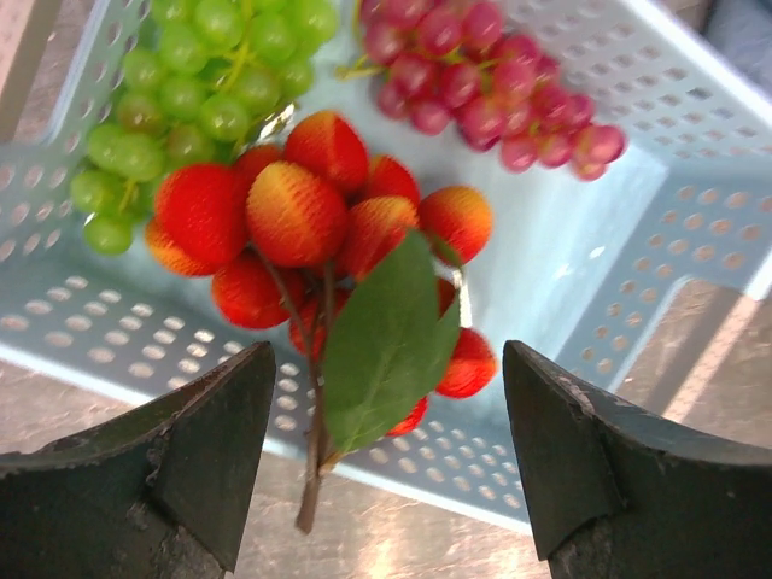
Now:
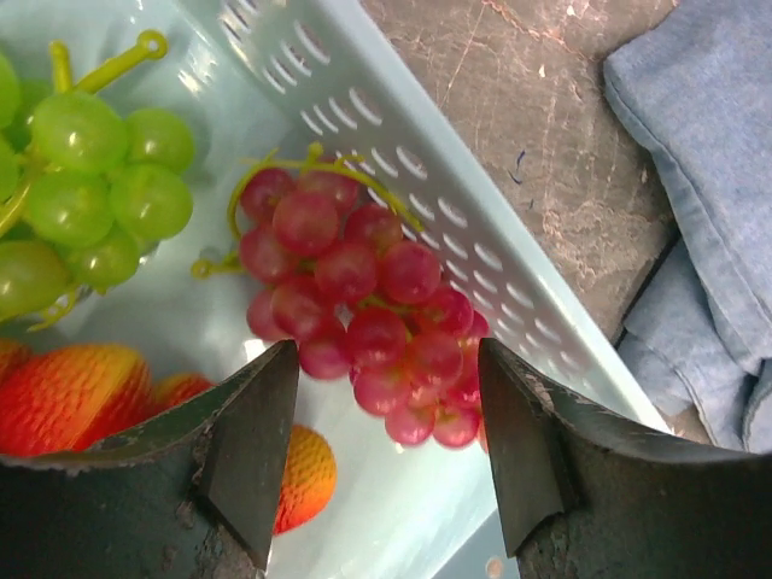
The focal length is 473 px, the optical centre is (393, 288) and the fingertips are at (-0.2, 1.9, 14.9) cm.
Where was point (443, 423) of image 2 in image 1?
[543, 145]
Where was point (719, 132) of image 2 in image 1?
out of view
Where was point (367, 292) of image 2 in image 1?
[453, 44]
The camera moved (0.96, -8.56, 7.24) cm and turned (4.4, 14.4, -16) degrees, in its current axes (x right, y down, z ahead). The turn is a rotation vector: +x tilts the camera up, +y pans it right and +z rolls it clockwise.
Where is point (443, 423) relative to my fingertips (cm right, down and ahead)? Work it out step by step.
Same point in image 1: (543, 145)
Lens distortion: small
Corrected for the turn = (543, 145) rotated by (-4.4, -14.4, 16) degrees = (445, 217)
Shift in y = 217 − 423 = -206 px
Pixels from centre = 217 − 288 = -71 px
Depth = (focal length × move down − pixels from centre × move ahead) ÷ shift = (473 × (-8.56) − (-71) × 7.24) ÷ (-206) = (-4048.88 − (-514.04)) ÷ (-206) = -3534.84 ÷ (-206) = 17.2 cm
Right of the camera = (x − centre x) × depth ÷ focal length = (443 − 393) × 17.2 ÷ 473 = 1.8 cm
Down from the camera = (y − centre y) × depth ÷ focal length = (423 − 288) × 17.2 ÷ 473 = 4.9 cm
Offset = (right, down, depth) − fingertips = (1.8, 4.9, 17.2) − (-0.2, 1.9, 14.9) = (2.0, 3.0, 2.3) cm
If I closed now, would that point be between the fingertips? no
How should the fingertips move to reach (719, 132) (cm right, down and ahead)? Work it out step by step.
Same point in image 1: out of view, so can't triangulate
Estimated depth ≈ 17.6 cm
Right of the camera ≈ 12.3 cm
Down from the camera ≈ -5.9 cm
Offset = (right, down, depth) − fingertips = (12.3, -5.9, 17.6) − (-0.2, 1.9, 14.9) = (12.5, -7.8, 2.7) cm
If I closed now, would that point be between the fingertips? no
